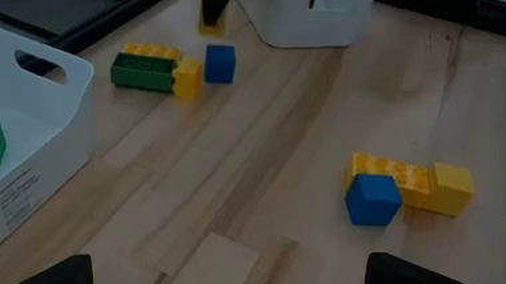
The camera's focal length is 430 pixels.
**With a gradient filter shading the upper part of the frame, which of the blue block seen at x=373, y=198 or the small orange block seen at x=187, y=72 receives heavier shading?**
the small orange block

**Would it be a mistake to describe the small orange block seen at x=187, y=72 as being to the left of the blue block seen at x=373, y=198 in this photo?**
no

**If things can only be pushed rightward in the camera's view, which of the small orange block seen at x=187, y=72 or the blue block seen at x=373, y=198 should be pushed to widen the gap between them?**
the blue block

